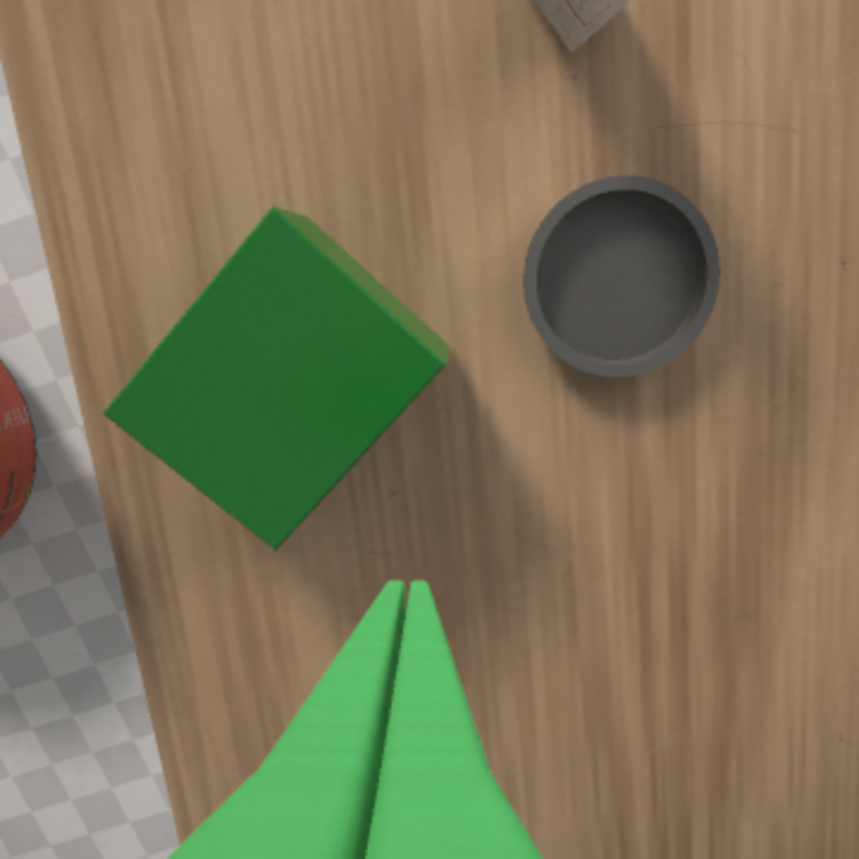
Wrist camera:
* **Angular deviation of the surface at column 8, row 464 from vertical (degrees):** 0 deg
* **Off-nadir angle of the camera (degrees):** 14 deg
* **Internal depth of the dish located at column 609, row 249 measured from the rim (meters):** 0.007 m
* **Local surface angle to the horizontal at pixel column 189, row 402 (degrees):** 0 deg
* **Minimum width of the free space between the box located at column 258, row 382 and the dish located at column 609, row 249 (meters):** 0.024 m
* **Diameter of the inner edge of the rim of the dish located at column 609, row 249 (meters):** 0.047 m
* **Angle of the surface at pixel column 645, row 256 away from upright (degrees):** 90 deg
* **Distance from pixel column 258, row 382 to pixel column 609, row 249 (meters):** 0.102 m
